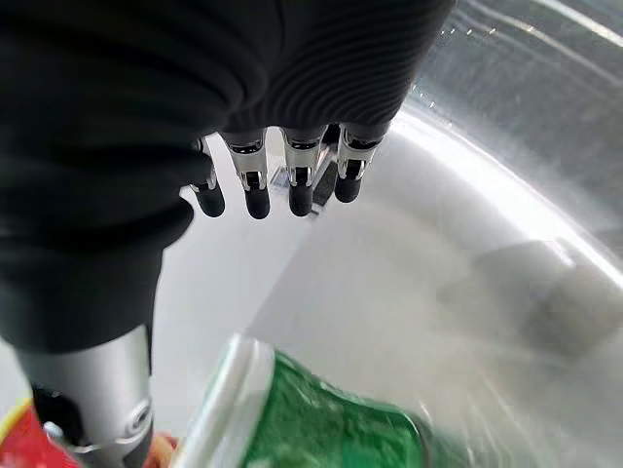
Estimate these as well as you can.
> What's the z-distance of pixel (x=310, y=448) from the camera? Roughly is fine. Say it as you would aloud.
One hundred thirty-two millimetres.
> How far is pixel (x=204, y=438) from me, looking through this camera? Roughly is fine. Say it as you would aloud.
One hundred thirty-two millimetres.
> Tell me the distance from the viewpoint to pixel (x=352, y=84). Roughly is fine. Say it as you would aloud.
Seventy-four millimetres.
> If you measured straight from pixel (x=288, y=379) to pixel (x=246, y=90) with a ruler, what would you get? Roughly is fine. Say it as you would aloud.
One hundred twenty-nine millimetres.
> camera to pixel (x=264, y=363) distance pls
Roughly is fine. Say it as you would aloud.
One hundred fifty-five millimetres.
> How far from the camera would you say pixel (x=246, y=90) is? Roughly is fine. Say it as you would aloud.
Sixty millimetres.
> Next, the distance between pixel (x=264, y=363) and pixel (x=352, y=84). Roughly is fine. Say it as you would aloud.
One hundred twenty-nine millimetres.
> If you measured straight from pixel (x=310, y=448) to pixel (x=204, y=438) with a ruler, what would you get? Roughly is fine. Say it as you would aloud.
Forty-five millimetres.
